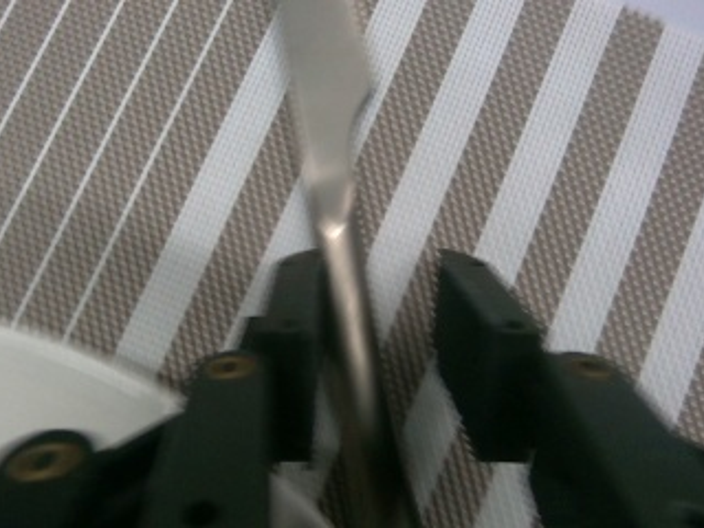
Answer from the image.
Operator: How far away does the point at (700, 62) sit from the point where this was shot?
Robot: approximately 4.7in
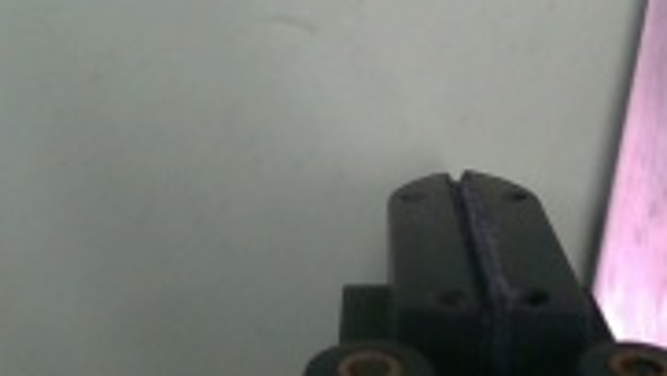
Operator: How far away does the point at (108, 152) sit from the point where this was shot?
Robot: approximately 4.9in
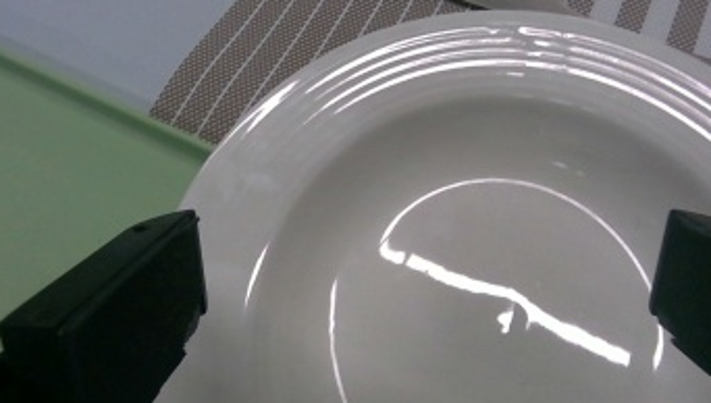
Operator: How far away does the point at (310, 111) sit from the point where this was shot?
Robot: approximately 5.9in
